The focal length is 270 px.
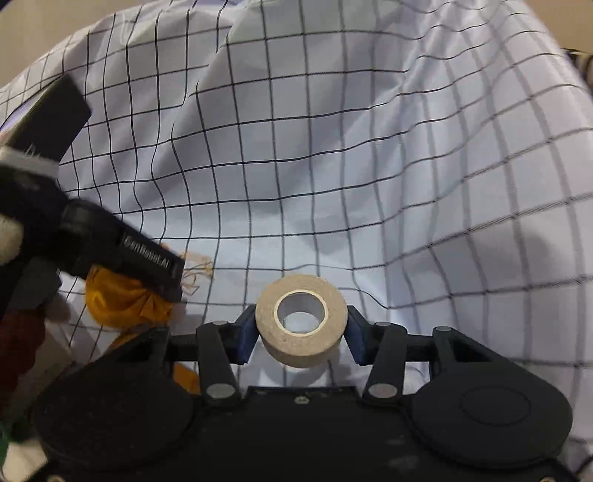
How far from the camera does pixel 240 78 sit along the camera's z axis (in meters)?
0.199

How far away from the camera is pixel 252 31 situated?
0.177m

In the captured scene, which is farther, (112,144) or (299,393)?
(112,144)

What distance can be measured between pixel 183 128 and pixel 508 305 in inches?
11.00

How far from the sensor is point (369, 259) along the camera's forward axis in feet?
0.792

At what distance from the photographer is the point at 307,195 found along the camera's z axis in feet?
0.827

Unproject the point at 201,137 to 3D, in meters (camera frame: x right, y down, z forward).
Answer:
(-0.094, -0.097, 0.227)

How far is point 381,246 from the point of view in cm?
23.4

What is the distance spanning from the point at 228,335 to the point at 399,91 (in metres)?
0.233

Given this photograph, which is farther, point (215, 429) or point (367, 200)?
point (367, 200)

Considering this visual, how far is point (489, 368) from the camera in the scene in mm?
55

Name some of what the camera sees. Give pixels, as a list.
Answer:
- beige tape roll (301,322)

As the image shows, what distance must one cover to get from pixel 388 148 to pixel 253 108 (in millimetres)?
121

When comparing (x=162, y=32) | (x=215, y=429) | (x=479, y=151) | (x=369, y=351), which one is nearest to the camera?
(x=215, y=429)

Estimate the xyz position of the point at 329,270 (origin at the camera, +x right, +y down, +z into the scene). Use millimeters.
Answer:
(23, 25, 252)

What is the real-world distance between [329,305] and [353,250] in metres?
0.131

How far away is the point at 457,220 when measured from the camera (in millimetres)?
154

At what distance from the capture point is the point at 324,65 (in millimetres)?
195
